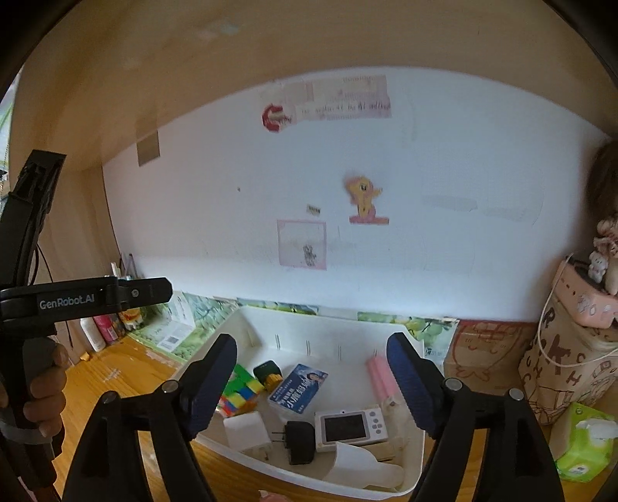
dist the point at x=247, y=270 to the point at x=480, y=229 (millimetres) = 350
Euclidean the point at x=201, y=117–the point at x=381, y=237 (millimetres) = 330
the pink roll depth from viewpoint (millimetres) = 325
